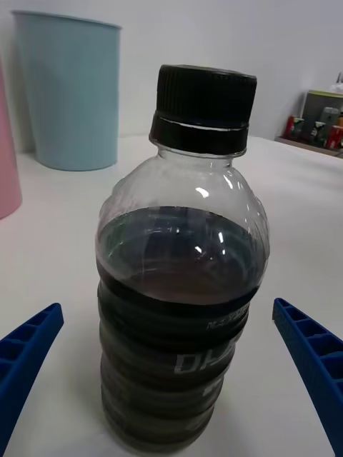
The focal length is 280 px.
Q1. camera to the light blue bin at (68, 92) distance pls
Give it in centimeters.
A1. 42.5 cm

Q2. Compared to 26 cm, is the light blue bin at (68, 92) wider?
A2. no

